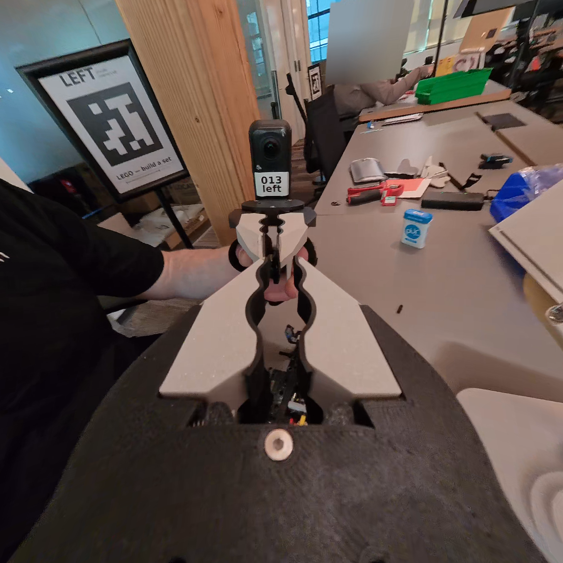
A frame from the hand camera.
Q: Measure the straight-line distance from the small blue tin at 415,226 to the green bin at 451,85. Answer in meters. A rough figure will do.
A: 1.38 meters
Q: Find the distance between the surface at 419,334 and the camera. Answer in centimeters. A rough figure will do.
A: 36 centimeters
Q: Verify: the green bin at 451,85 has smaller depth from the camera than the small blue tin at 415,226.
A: no
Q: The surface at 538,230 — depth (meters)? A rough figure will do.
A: 0.21 meters
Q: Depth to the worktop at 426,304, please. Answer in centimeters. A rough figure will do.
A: 40 centimeters
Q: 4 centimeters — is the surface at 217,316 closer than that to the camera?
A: no
